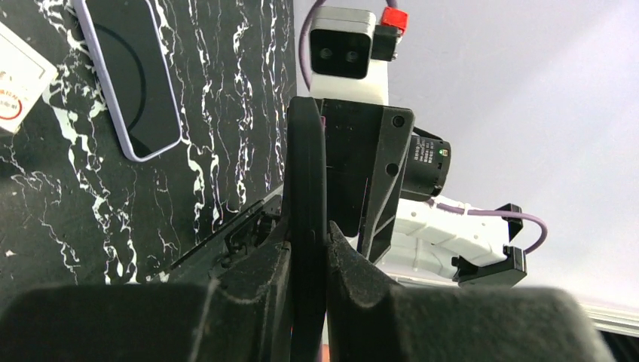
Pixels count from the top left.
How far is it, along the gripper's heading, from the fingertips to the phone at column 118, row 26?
20.8 centimetres.
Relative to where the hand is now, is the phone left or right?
Left.
